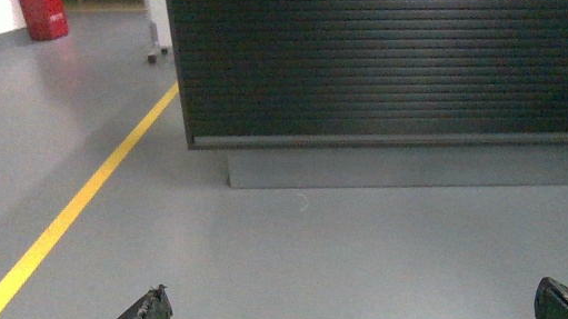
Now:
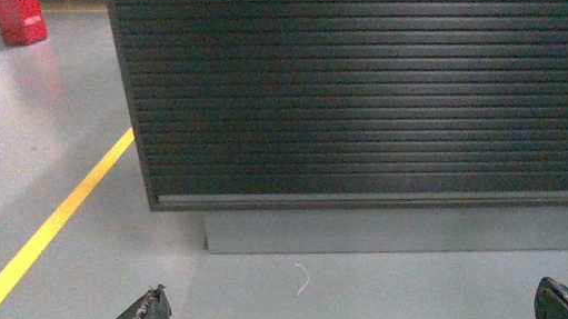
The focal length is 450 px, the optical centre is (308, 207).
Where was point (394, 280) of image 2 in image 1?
[385, 209]
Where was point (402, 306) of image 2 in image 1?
[391, 226]
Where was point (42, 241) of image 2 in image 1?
[93, 189]
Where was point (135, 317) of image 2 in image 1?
on the gripper
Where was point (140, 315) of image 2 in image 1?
on the gripper
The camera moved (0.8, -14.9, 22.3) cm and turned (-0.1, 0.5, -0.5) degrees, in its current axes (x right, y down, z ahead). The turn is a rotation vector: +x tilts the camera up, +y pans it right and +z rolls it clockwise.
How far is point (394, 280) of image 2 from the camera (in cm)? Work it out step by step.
Match in image 1: (385, 209)
Lens distortion: small
Corrected for the turn = (385, 209) rotated by (0.1, -0.5, 0.5) degrees = (381, 209)
Disparity in y = 209 - 280 = -71 px
Pixels from centre = 209 - 207 = 2 px
Depth = (focal length × move down - pixels from centre × move ahead) / disparity = (450 × (-14.9) - 2 × 22.3) / (-71) = (-6705 - 44.6) / (-71) = -6749.6 / (-71) = 95.1 cm
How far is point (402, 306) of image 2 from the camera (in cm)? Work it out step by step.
Match in image 1: (391, 226)
Lens distortion: small
Corrected for the turn = (391, 226) rotated by (0.1, -0.5, 0.5) degrees = (387, 226)
Disparity in y = 226 - 306 = -80 px
Pixels from centre = 226 - 207 = 19 px
Depth = (focal length × move down - pixels from centre × move ahead) / disparity = (450 × (-14.9) - 19 × 22.3) / (-80) = (-6705 - 423.7) / (-80) = -7128.7 / (-80) = 89.1 cm
